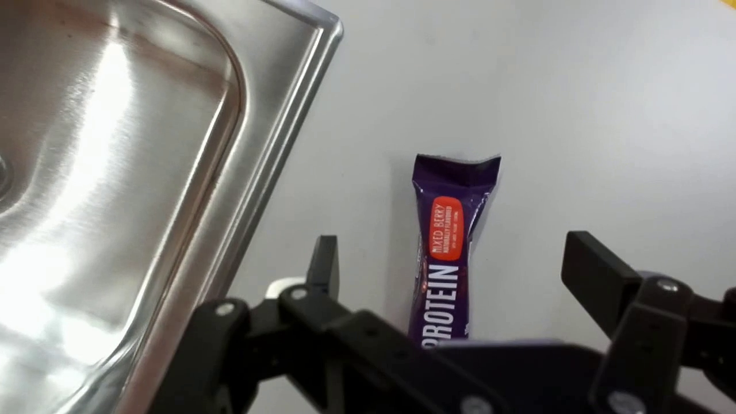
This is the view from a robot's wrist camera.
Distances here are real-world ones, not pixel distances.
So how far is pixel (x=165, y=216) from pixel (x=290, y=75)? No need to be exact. About 0.12 m
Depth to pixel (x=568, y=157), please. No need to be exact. About 0.26 m
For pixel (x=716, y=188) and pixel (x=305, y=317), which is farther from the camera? Pixel (x=716, y=188)
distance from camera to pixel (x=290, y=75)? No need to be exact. About 0.24 m
